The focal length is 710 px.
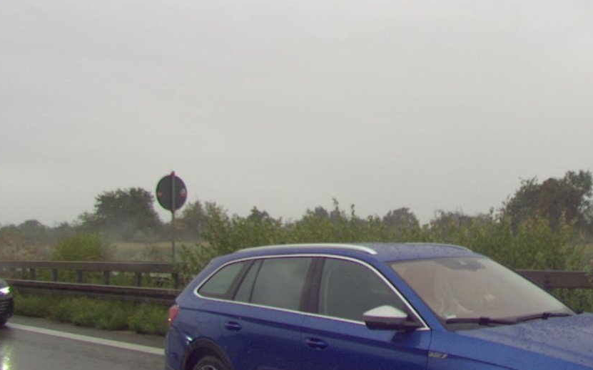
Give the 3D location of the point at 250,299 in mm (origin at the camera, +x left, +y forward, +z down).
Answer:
(367, 6085, 936)

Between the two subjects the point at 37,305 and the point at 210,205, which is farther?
the point at 37,305

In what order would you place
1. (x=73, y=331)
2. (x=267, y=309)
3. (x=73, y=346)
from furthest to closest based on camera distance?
(x=73, y=331) > (x=73, y=346) > (x=267, y=309)

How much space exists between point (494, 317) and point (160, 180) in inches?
475

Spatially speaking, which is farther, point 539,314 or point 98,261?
point 98,261

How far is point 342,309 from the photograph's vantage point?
4321mm

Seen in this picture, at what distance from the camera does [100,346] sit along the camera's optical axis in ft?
38.3

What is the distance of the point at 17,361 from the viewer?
1000 cm

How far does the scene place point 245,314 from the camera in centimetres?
525

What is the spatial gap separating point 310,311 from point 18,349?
311 inches

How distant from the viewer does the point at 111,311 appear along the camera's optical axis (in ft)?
47.0

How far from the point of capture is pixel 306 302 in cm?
530

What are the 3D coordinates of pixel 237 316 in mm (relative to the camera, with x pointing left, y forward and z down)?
(411, 5262, 932)

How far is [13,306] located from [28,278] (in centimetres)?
148

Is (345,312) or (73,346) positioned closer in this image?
(345,312)

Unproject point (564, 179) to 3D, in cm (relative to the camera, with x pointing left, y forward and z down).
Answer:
(-2940, 7504, -75)

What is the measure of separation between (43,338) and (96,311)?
1.40 meters

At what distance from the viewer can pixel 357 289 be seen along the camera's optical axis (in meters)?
4.47

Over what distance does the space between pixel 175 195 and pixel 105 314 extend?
294 centimetres

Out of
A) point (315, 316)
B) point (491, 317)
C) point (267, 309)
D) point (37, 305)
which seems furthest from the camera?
point (37, 305)

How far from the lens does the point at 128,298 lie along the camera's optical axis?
1407cm

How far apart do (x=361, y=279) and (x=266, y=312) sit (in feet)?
2.70

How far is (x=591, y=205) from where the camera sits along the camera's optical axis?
7412cm
